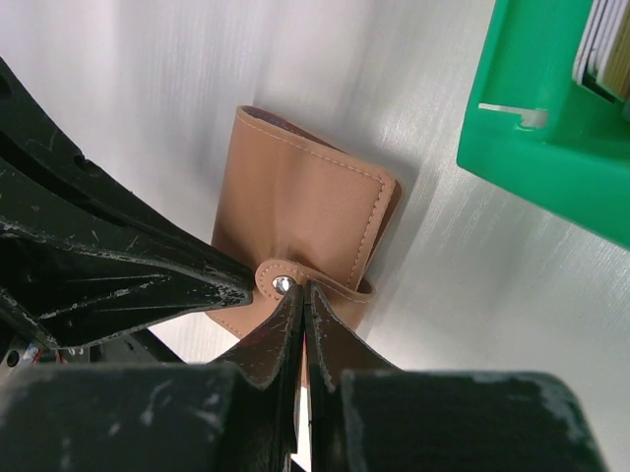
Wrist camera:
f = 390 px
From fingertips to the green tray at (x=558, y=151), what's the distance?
10.2 cm

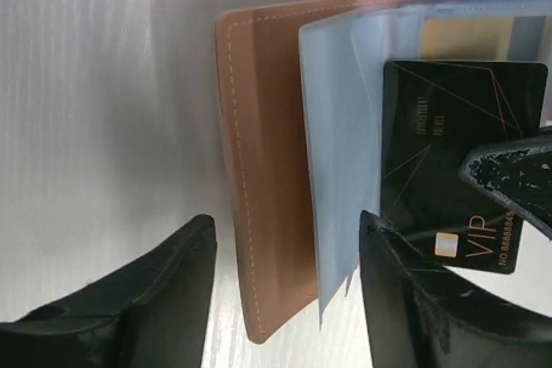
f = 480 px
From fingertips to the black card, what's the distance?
7.2 cm

